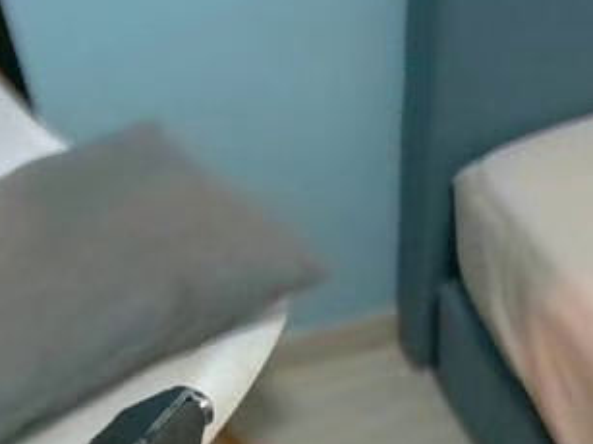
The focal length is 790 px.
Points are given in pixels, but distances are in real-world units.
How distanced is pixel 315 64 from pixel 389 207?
9.24 inches

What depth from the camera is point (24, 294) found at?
23.90 inches

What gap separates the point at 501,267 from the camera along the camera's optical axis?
0.833m

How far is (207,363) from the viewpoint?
0.659 meters

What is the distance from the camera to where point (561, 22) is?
869mm

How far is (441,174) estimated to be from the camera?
939 mm

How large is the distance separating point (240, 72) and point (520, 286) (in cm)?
38.5

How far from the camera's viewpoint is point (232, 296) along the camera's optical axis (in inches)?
25.04

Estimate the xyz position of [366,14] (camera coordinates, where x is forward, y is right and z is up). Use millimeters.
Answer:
(904, 79, 228)

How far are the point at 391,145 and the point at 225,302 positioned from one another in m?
0.439

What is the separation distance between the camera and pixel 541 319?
75.9 centimetres

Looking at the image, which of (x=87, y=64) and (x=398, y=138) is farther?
(x=398, y=138)

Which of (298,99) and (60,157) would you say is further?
(298,99)

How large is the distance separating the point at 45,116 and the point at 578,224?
566 millimetres

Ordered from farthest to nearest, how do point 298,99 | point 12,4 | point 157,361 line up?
point 298,99, point 12,4, point 157,361

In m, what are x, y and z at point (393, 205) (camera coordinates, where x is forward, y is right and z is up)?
(1.063, 0.130, 0.021)

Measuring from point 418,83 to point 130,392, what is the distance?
493 millimetres

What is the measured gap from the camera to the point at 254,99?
0.924m

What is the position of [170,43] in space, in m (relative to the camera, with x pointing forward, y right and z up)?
(0.874, -0.128, 0.184)

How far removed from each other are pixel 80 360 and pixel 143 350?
1.88 inches

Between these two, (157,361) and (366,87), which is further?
(366,87)

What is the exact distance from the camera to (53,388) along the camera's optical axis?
1.918ft

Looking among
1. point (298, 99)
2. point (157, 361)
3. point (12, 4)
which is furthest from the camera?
point (298, 99)
